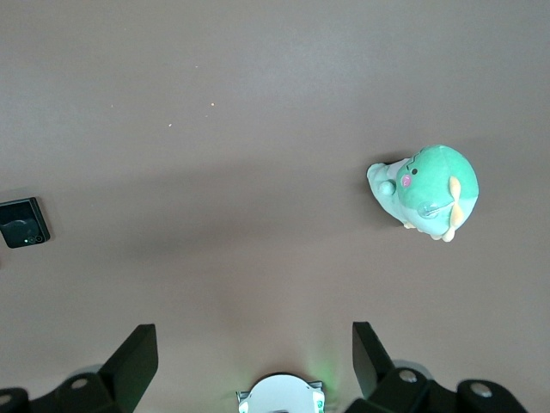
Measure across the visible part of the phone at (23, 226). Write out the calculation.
True size ~ 8.5 cm
Edge pixels: (18, 199), (27, 245)
Size in the image = sqrt((27 - 18)**2 + (245 - 199)**2) = 47 px
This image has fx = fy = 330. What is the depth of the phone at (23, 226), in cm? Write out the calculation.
Distance = focal length * true size / size in the image = 330 * 8.5 / 47 = 59.7 cm
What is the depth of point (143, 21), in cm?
51.7
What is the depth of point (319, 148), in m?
0.581
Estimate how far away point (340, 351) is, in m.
0.702
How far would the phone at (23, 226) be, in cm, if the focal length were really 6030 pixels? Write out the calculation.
Distance = focal length * true size / size in the image = 6030 * 8.5 / 47 = 1090.5 cm
